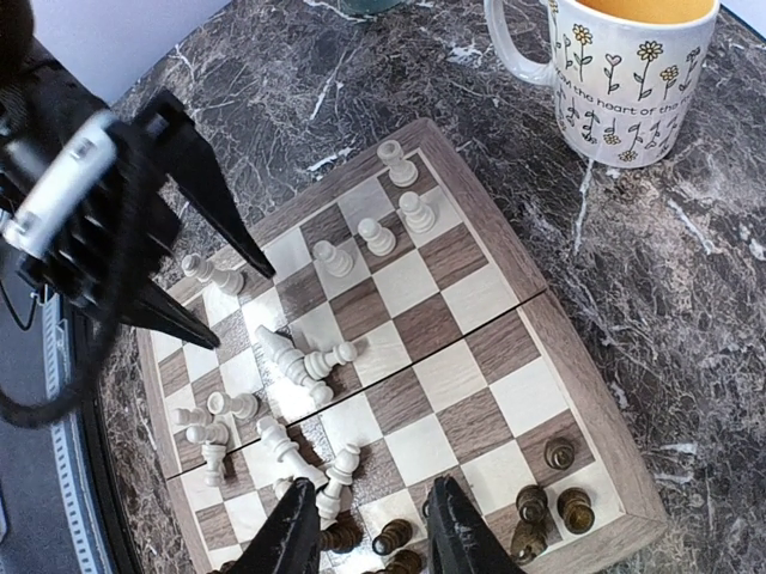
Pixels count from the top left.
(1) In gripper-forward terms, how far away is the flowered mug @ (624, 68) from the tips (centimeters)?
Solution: 11.1
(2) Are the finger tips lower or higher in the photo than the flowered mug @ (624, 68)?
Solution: lower
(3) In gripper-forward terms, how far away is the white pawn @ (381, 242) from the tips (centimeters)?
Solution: 15.8
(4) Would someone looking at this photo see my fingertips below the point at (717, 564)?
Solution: no
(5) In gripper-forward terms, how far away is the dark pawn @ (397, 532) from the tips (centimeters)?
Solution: 4.7
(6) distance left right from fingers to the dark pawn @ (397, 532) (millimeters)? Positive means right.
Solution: +12
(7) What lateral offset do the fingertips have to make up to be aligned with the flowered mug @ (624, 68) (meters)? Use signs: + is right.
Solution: +0.113
